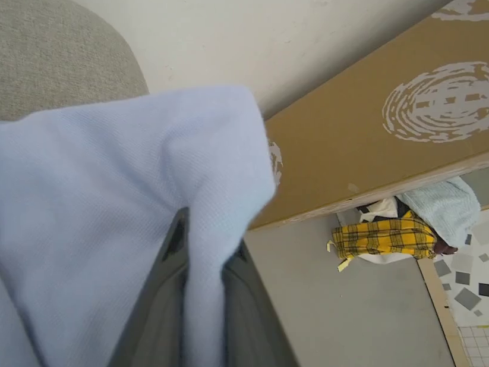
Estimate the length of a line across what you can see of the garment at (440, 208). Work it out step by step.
True size ≈ 17.0 cm
Edges: (427, 223), (465, 182)
Apparent size = √((465 - 427)² + (223 - 182)²) = 56 px
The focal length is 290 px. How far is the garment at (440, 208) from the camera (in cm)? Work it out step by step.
Distance from the camera = focal length × true size / apparent size = 290 × 17.0 / 56 = 88.0 cm
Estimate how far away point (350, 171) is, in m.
0.605
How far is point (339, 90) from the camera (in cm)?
64.2
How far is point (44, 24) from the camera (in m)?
0.250
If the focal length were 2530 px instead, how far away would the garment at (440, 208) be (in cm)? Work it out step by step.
Distance from the camera = focal length × true size / apparent size = 2530 × 17.0 / 56 = 768.0 cm
